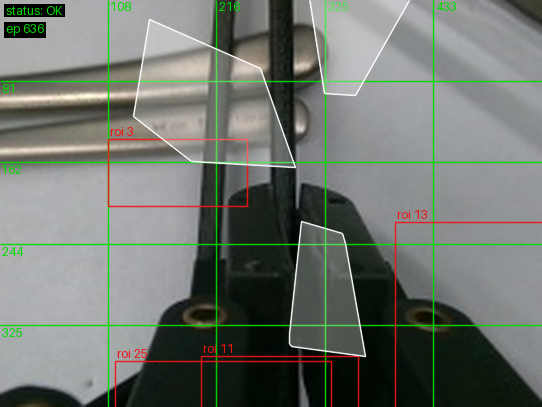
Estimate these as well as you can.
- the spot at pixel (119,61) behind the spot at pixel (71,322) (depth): 2.6 centimetres.
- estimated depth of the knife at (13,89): 13.4 centimetres.
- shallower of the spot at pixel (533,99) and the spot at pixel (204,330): The spot at pixel (204,330).
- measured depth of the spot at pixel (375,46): 14.5 centimetres.
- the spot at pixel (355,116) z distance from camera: 13.7 centimetres.
